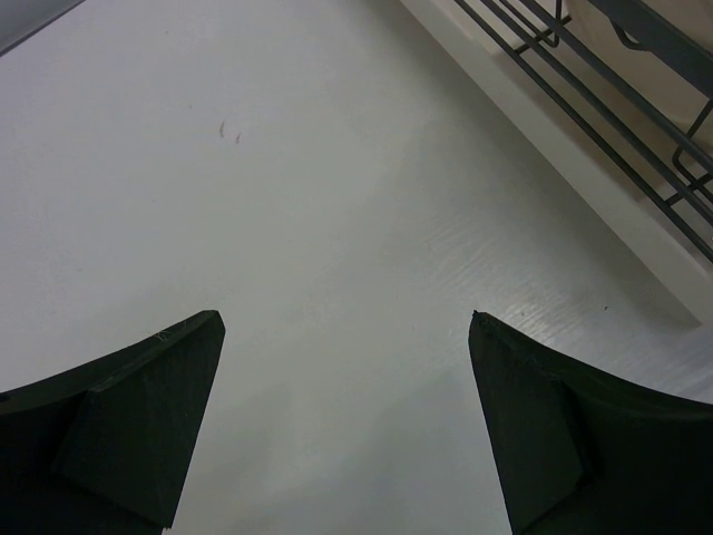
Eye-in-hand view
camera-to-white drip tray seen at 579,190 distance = 9 inches
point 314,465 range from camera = 10 inches
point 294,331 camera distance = 11 inches
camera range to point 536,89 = 9 inches
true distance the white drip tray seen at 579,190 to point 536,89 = 2 inches
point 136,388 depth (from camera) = 4 inches
